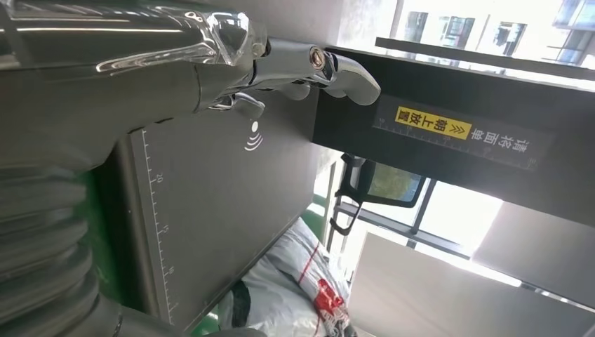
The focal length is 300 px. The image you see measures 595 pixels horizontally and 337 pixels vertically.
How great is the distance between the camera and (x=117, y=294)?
26.0cm
